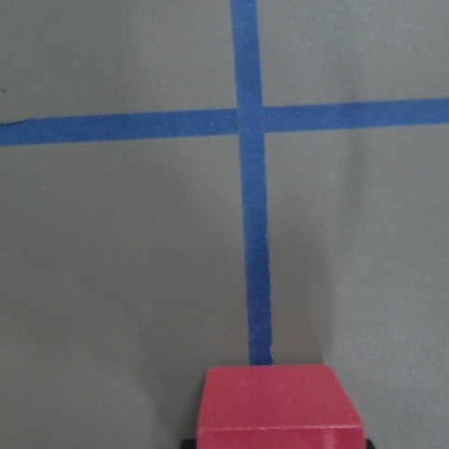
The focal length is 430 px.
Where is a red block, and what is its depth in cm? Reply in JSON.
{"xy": [295, 406], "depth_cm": 14.3}
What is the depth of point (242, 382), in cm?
16.1
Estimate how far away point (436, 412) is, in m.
0.182
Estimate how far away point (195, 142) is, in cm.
17.1
